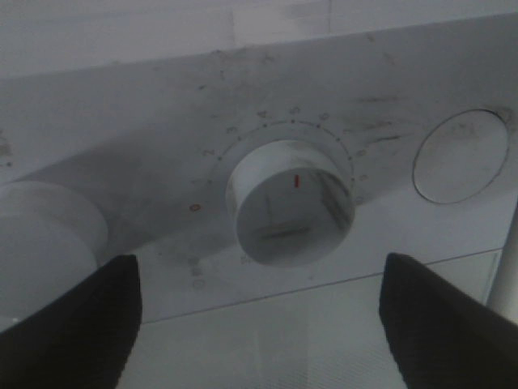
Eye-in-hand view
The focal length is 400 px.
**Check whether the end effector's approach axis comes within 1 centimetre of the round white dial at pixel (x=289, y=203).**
no

